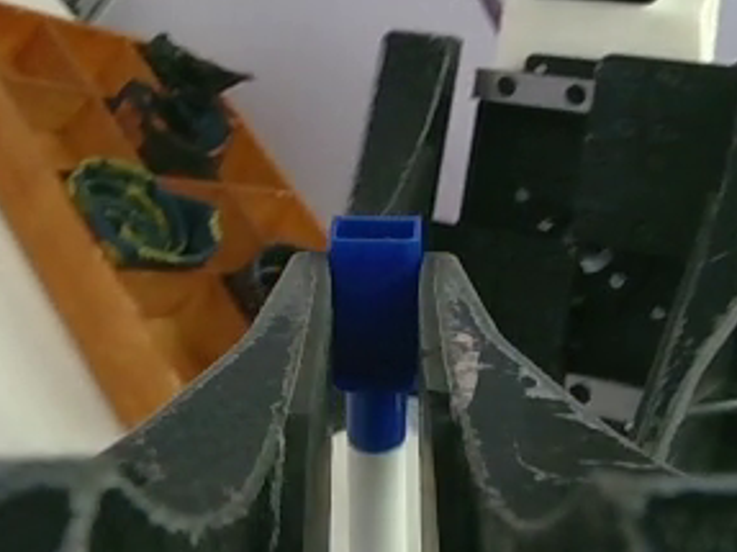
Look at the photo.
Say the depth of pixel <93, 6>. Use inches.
About 37.1 inches.
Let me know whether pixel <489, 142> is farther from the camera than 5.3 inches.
yes
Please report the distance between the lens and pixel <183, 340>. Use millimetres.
About 654 millimetres from the camera.
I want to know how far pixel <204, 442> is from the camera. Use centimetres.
It's 8.4 centimetres away.
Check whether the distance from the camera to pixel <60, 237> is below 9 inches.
no
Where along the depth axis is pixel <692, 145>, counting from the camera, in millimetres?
247 millimetres or so.
